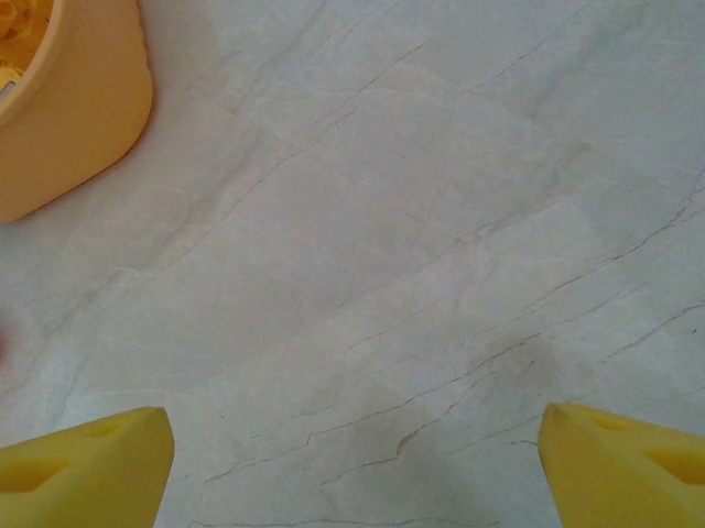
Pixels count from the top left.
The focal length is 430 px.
Need the farther of the point at <34, 362> and the point at <540, 473> from the camera.
=> The point at <34, 362>.
Which is nearer in depth, the point at <600, 191> or the point at <430, 153>?
=> The point at <600, 191>.
Tell me how far into the scene the point at <77, 204> sits, measured from the camera. Report lengths in mm. Roughly is fine.
=> 237 mm.
What's the depth to the point at <666, 393> (mm)? Roughly is fine.
=> 131 mm.
The point at <430, 153> from the point at <540, 473>, distance (mm)? Roughly is fine.
=> 121 mm.
distance camera the point at <674, 143>
Report lengths in mm. Roughly is fine.
=> 146 mm.
